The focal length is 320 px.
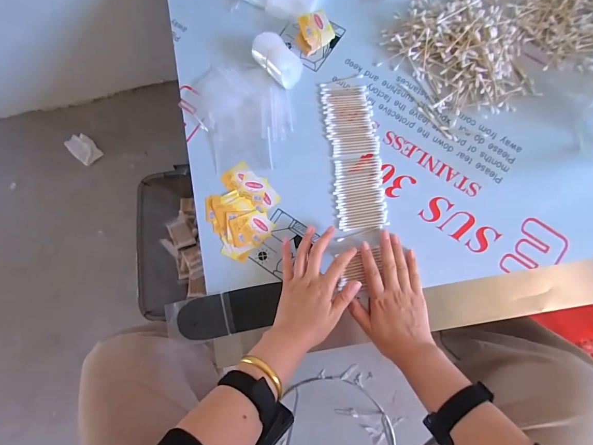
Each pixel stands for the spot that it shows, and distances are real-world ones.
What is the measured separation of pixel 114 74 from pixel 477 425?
4.193ft

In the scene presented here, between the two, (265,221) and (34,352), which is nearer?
(265,221)

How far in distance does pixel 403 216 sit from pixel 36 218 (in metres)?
1.269

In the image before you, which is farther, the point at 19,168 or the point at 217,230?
the point at 19,168

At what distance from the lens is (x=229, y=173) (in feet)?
1.739

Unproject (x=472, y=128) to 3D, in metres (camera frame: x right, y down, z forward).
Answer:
(0.276, -0.147, 0.493)

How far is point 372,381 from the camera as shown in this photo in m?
0.887

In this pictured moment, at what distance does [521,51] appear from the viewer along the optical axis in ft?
1.621

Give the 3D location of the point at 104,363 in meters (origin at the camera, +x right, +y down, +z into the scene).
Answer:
(-0.282, 0.207, 0.495)

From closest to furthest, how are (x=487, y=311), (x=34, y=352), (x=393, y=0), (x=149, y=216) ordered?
1. (x=487, y=311)
2. (x=393, y=0)
3. (x=149, y=216)
4. (x=34, y=352)

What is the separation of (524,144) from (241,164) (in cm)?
44.0

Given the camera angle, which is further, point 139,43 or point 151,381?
point 139,43

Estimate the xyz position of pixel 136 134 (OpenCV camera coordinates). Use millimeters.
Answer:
(-528, -292, 1093)

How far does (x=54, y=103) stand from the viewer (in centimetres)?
109.8

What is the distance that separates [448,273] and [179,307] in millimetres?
411

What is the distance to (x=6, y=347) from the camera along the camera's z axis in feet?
4.299

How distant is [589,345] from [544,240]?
446 mm

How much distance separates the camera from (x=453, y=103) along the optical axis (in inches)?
19.55

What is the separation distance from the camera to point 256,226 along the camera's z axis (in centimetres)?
51.0

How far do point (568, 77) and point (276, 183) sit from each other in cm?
47.3

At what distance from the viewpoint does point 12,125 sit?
1098 mm

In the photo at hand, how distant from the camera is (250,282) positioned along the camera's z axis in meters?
0.505

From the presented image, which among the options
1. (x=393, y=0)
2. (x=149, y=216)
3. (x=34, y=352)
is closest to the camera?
(x=393, y=0)
